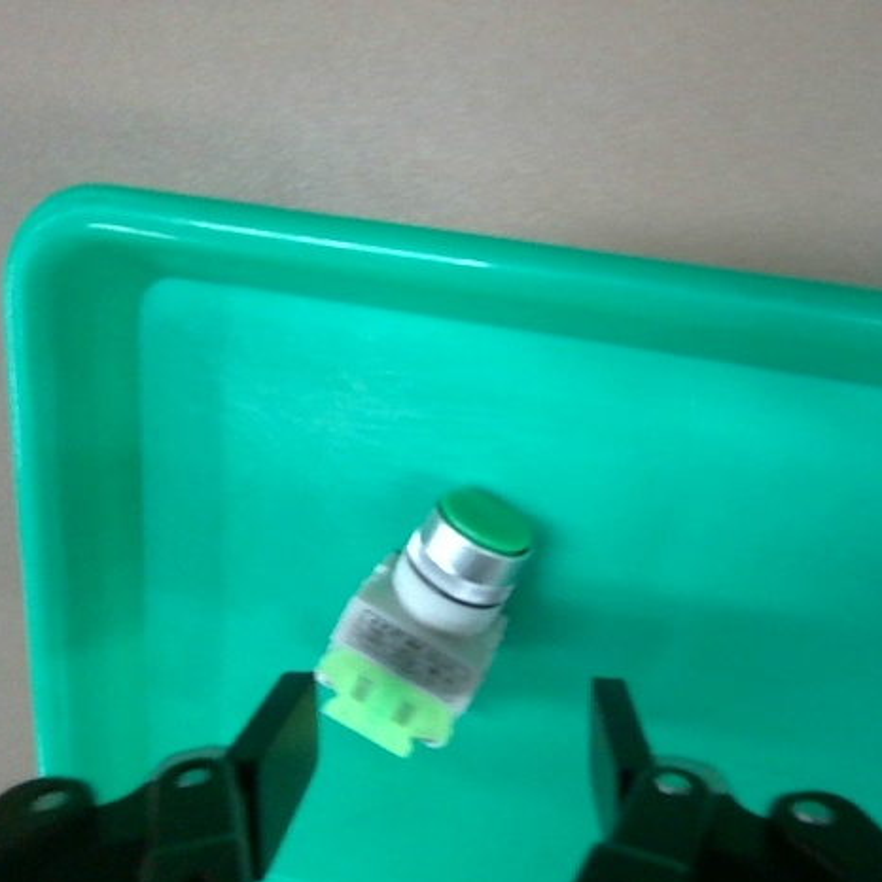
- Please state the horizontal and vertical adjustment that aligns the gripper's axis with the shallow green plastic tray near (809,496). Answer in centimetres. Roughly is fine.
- 8 cm right and 5 cm up.
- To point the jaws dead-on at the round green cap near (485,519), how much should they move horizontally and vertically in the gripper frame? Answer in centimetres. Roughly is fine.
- 1 cm right and 5 cm up.
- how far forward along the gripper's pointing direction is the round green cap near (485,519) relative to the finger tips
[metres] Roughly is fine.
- 0.02 m.
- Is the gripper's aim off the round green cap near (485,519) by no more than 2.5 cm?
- Nope.
